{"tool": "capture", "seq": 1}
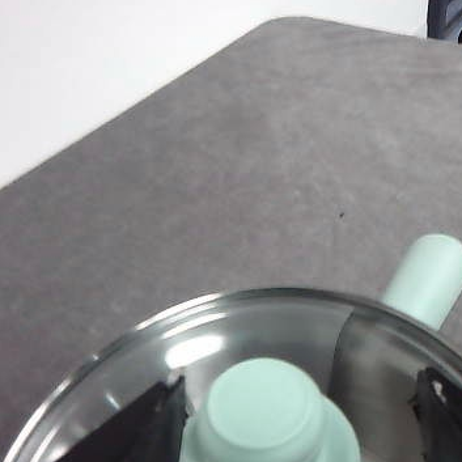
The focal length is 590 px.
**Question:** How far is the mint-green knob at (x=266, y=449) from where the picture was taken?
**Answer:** 0.135 metres

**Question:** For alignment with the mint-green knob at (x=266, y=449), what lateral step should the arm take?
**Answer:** Left by 0.009 metres

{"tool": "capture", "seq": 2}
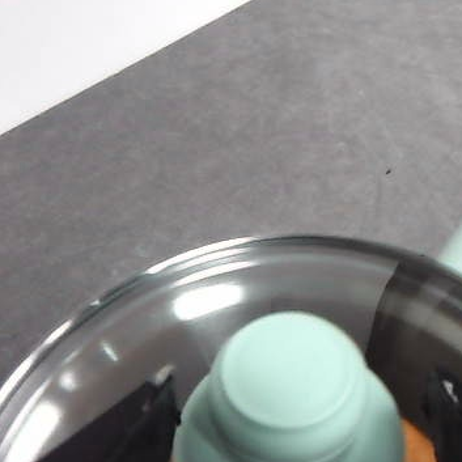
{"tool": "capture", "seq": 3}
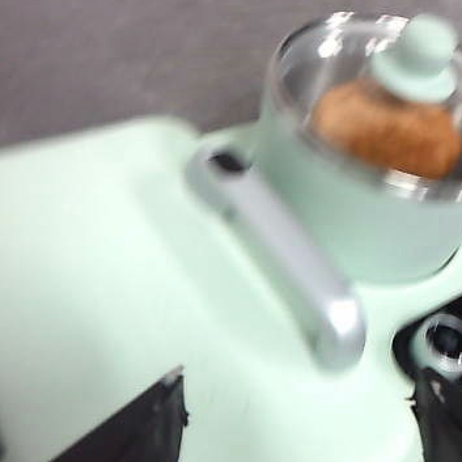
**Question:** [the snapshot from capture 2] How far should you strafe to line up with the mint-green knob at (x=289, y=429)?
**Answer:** Left by 0.003 metres

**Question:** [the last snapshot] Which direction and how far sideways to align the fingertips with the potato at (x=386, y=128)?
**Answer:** Right by 0.048 metres

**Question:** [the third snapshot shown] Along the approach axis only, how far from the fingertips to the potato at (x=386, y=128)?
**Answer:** 0.242 metres

